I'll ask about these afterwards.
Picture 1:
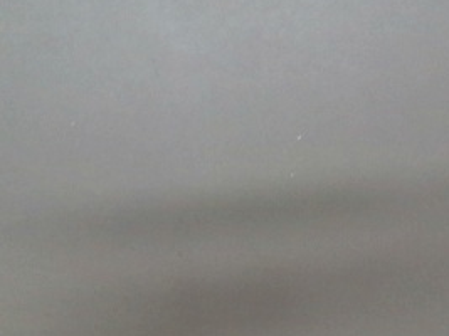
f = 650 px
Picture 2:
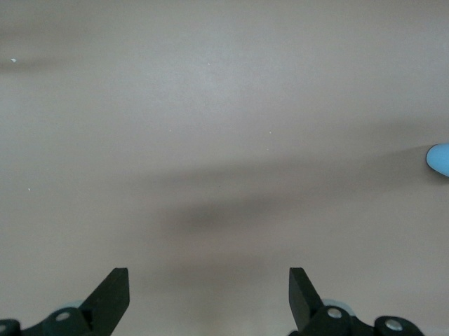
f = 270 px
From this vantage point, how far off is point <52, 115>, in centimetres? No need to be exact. 52 centimeters or so.
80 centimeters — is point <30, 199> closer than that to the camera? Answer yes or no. yes
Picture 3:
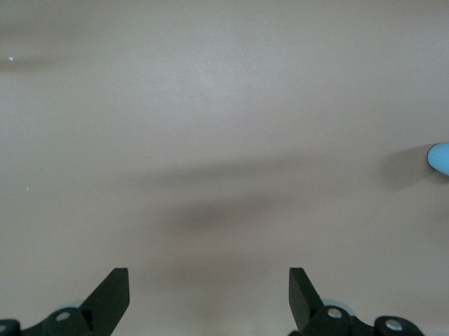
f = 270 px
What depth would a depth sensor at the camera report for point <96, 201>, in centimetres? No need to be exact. Roughly 55 centimeters.
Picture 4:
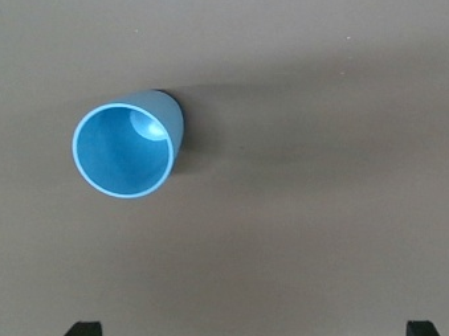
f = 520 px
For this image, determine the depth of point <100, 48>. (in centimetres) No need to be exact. Maybe 49 centimeters.
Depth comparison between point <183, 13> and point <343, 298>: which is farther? I'd go with point <343, 298>.
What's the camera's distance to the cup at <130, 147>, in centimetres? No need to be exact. 49 centimeters, roughly.
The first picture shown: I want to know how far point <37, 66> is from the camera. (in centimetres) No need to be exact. It's 56 centimeters away.
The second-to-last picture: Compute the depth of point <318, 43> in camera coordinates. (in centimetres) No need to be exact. Approximately 50 centimeters.
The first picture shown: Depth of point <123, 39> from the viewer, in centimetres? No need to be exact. 56 centimeters, roughly.
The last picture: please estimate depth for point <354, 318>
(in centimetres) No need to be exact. It's roughly 58 centimeters from the lens.
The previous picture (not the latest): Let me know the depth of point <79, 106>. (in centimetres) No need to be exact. About 51 centimeters.
